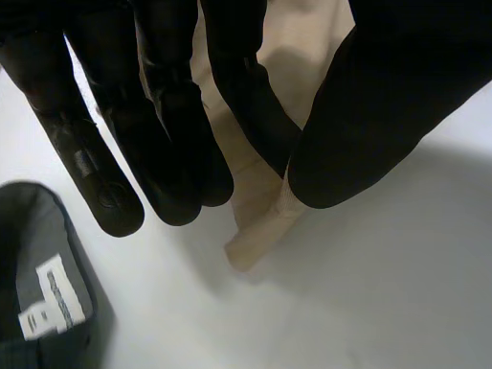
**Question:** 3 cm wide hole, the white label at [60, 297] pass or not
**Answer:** yep

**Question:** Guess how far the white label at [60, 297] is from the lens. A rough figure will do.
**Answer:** Looks like 8 in.

